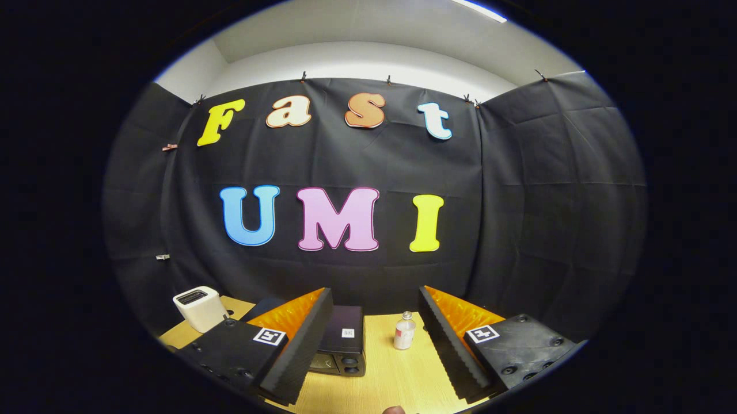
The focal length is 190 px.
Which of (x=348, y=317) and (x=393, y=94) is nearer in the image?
(x=348, y=317)

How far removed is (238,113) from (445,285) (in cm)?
164.2

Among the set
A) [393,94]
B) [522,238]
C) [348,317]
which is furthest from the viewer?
[393,94]

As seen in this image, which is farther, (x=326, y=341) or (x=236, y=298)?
(x=236, y=298)

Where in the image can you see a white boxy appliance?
(200, 308)

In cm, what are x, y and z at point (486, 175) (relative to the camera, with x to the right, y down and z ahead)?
(66.0, -26.3, 94.9)

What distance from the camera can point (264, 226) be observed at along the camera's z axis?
0.769 m

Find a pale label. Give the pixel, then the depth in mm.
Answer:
(405, 336), 452 mm

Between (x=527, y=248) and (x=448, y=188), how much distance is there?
54.8 centimetres

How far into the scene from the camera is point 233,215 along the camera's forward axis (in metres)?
0.739

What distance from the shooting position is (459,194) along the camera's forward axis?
928mm

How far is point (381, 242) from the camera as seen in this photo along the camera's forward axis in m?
0.856

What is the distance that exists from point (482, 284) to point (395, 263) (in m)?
0.579

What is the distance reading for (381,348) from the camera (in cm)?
47.3

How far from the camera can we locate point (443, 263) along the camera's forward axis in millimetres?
916

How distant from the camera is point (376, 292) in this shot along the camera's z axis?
0.854 m

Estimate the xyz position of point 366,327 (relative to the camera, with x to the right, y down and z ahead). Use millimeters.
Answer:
(-31, 510, 617)

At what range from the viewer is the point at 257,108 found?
0.738m

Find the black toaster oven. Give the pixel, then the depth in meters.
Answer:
(344, 342), 0.325 meters

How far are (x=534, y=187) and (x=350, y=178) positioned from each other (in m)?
0.884

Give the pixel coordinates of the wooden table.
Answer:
(391,374)
